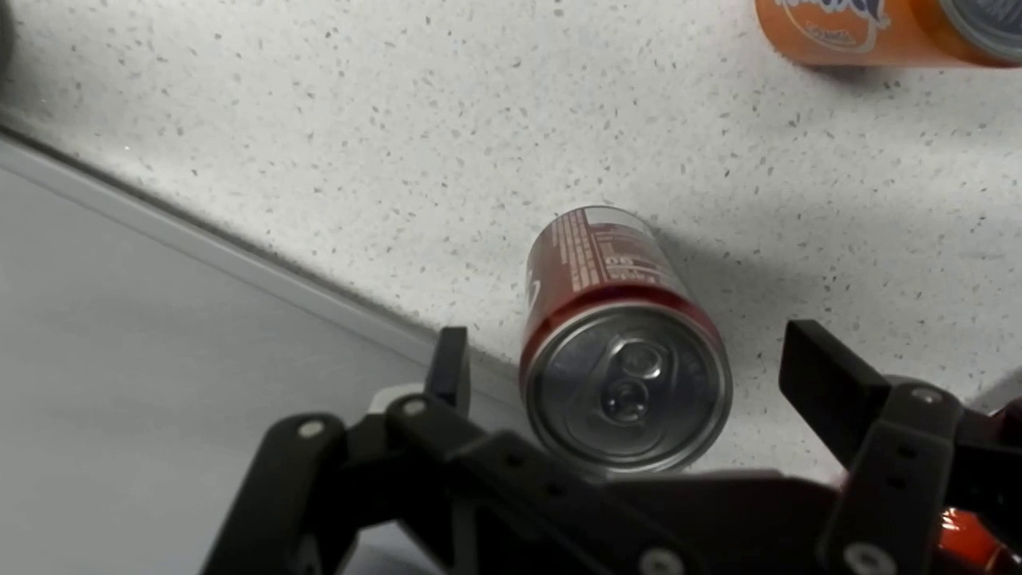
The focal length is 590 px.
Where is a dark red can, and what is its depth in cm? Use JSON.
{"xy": [615, 295], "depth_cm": 14.0}
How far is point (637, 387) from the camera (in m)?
0.14
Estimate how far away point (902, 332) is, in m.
0.25
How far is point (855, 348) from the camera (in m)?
0.26
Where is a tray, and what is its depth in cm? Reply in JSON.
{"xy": [159, 319], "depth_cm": 26.2}
